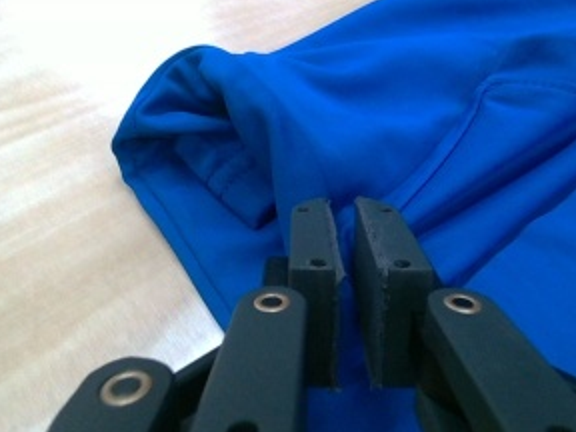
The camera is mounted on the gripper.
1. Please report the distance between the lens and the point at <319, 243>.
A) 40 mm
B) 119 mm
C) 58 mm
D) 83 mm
D
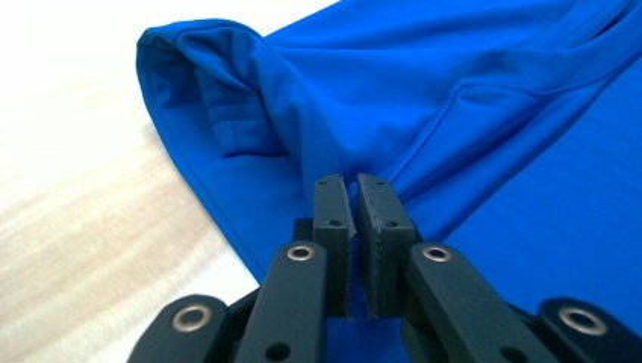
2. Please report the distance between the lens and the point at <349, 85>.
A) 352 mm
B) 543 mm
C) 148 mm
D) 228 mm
C
